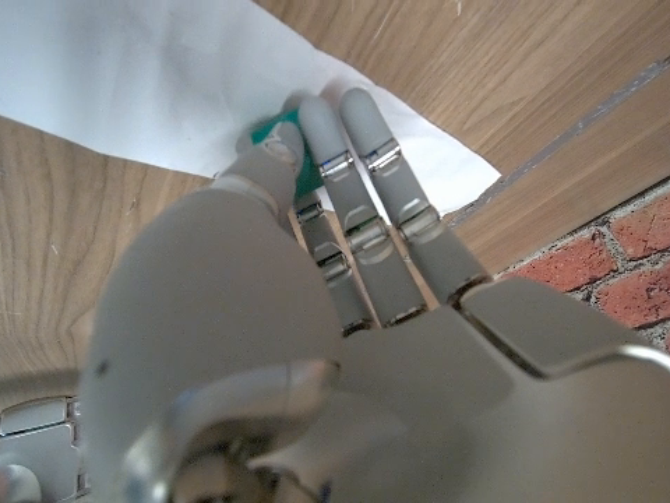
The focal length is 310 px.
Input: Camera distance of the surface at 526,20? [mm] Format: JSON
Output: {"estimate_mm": 151}
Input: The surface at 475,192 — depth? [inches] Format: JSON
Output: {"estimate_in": 10.7}
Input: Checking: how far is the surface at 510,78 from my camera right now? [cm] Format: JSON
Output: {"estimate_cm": 17.9}
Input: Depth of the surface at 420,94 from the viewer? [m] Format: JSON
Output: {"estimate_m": 0.166}
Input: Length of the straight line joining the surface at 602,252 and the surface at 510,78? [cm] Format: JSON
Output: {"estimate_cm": 37.7}
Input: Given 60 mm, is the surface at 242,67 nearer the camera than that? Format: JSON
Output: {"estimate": false}
